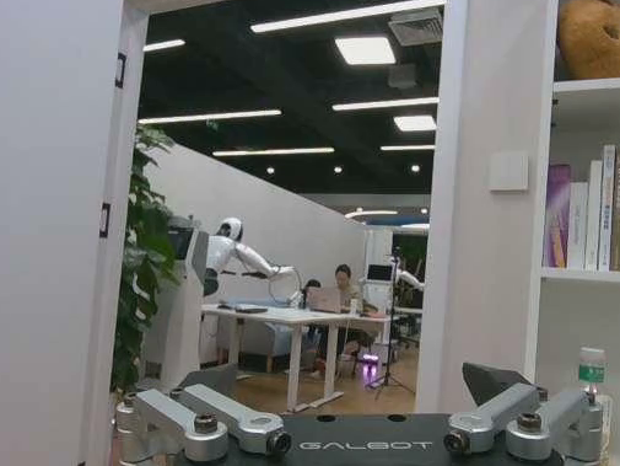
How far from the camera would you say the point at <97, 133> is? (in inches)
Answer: about 65.2 inches
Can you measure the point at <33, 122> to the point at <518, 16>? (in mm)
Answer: about 1391 millimetres
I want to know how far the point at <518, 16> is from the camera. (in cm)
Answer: about 117.4 centimetres
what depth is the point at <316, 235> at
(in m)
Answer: about 6.152 metres
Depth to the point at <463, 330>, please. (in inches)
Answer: about 45.0 inches
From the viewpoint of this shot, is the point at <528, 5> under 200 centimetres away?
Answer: yes
